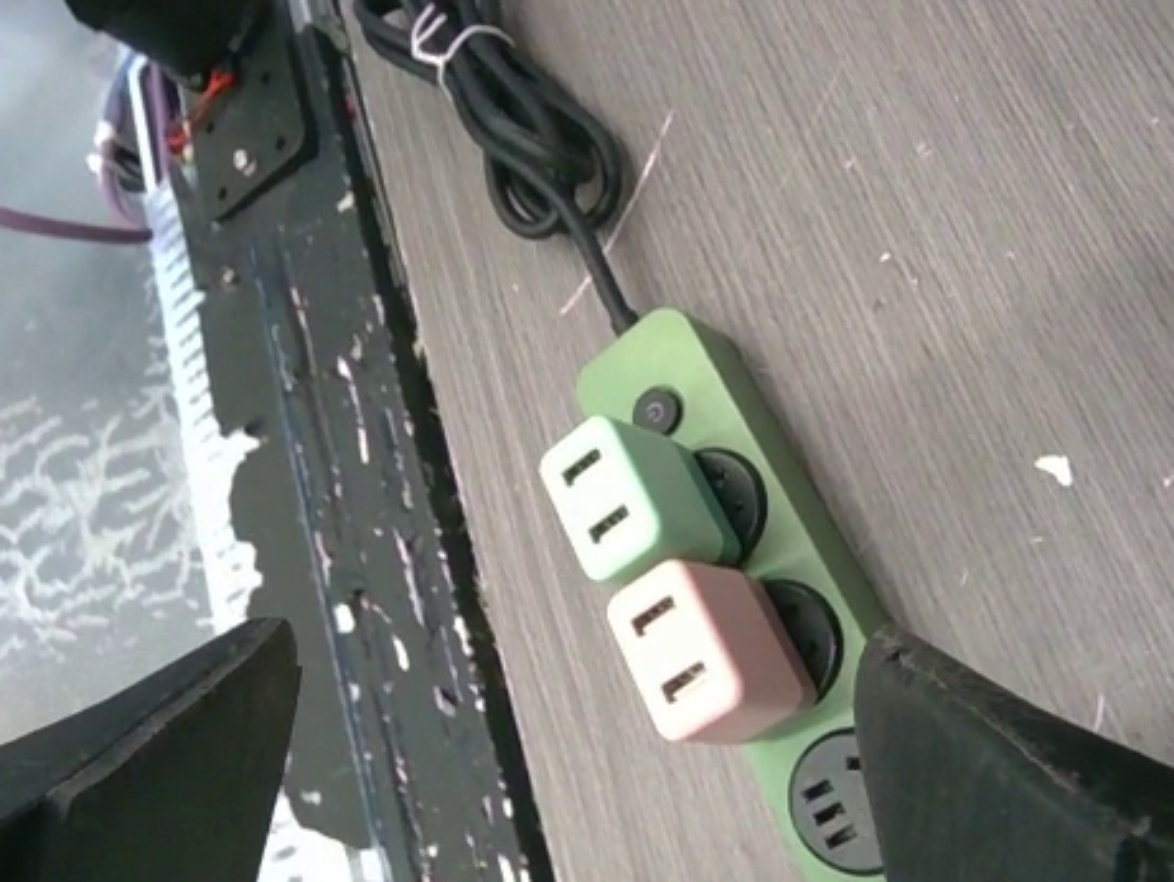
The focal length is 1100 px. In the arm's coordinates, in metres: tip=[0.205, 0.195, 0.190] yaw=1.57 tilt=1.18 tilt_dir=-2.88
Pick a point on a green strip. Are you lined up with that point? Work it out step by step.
Green strip: pixel (806, 705)
Where the gripper would land if it went straight down: (924, 714)
Gap right in the picture ≈ -0.020 m
Gap up in the picture ≈ 0.001 m
Picture right, in the arm's axes = (cos(yaw), sin(yaw)) = (cos(1.57), sin(1.57)) = (0.001, 1.000)
Picture up, in the arm's axes = (-sin(yaw), cos(yaw)) = (-1.000, 0.001)
Move = gap right * picture right + gap up * picture up = -0.020 * (0.001, 1.000) + 0.001 * (-1.000, 0.001) = (-0.001, -0.020) m
Goal = tip + move = (0.205, 0.195) + (-0.001, -0.020) = (0.204, 0.175) m
Length of the move = sqrt((-0.001)^2 + (-0.020)^2) = 0.02002 m
Lined up (within 0.02 m)? 0.02002 >= 0.02, so no
